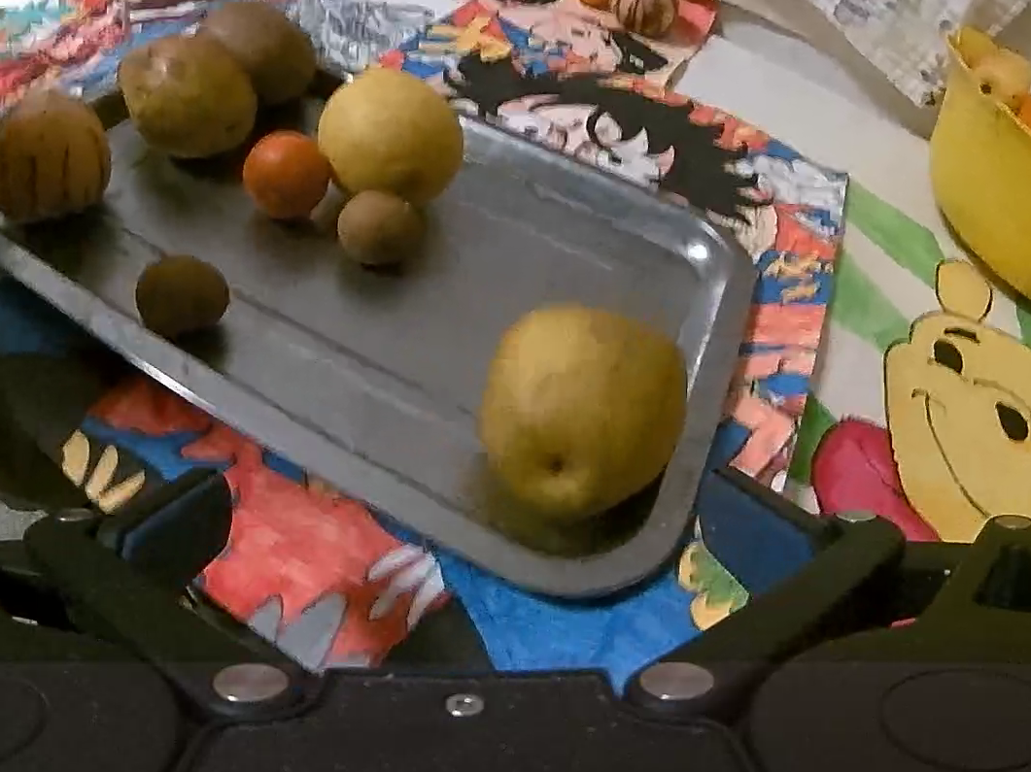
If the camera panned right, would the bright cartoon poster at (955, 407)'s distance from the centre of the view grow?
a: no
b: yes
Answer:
a
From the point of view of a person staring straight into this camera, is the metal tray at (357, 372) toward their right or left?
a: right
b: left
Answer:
a
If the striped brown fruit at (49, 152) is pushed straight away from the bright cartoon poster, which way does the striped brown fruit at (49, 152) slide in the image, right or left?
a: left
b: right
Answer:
a
